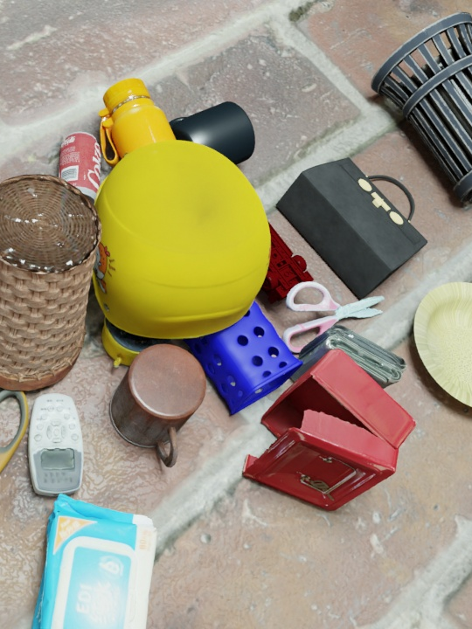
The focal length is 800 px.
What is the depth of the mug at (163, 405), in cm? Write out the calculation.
Edges: (181, 347), (137, 446)
Physical span across the view ≈ 12.0 cm
Span in the image = sqrt((181 - 137)^2 + (446 - 347)^2) = 108 px
Depth = focal length * physical span / span in the image = 800 * 12.0 / 108 = 88.9 cm
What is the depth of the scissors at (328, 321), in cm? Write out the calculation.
Edges: (285, 343), (383, 297)
Physical span across the view ≈ 14.0 cm
Span in the image = sqrt((383 - 285)^2 + (343 - 297)^2) = 108 px
Depth = focal length * physical span / span in the image = 800 * 14.0 / 108 = 103.7 cm
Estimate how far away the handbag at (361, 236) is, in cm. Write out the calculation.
Edges: (303, 171), (394, 271)
Physical span across the view ≈ 19.0 cm
Span in the image = sqrt((394 - 303)^2 + (271 - 171)^2) = 135 px
Depth = focal length * physical span / span in the image = 800 * 19.0 / 135 = 112.6 cm
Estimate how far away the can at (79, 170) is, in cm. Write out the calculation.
Edges: (85, 132), (84, 194)
Physical span across the view ≈ 8.0 cm
Span in the image = sqrt((85 - 84)^2 + (194 - 132)^2) = 62 px
Depth = focal length * physical span / span in the image = 800 * 8.0 / 62 = 103.2 cm
